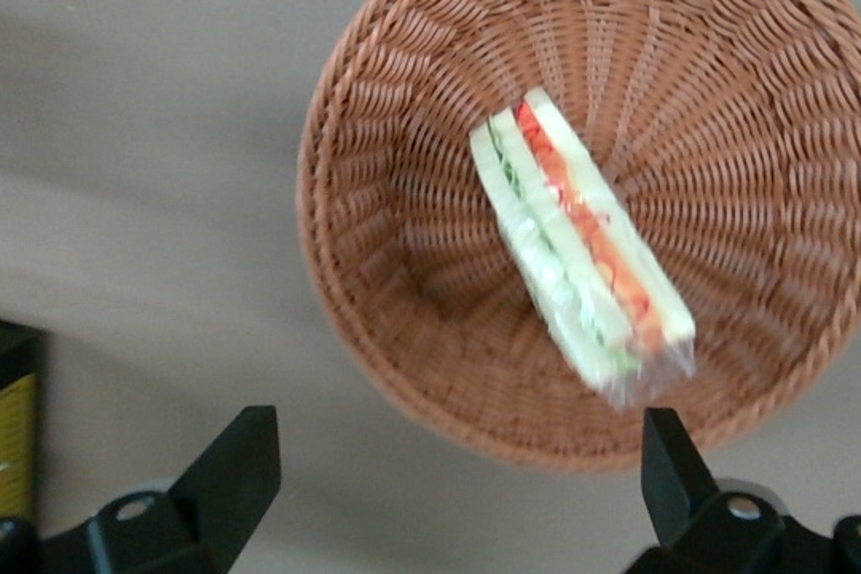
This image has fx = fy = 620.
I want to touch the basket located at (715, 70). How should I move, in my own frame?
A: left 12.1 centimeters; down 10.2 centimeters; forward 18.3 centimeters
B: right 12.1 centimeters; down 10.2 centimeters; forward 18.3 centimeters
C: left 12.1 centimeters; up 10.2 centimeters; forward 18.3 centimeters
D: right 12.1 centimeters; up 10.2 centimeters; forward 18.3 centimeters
D
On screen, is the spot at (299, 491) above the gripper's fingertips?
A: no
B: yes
A
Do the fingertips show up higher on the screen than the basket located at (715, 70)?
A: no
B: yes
A
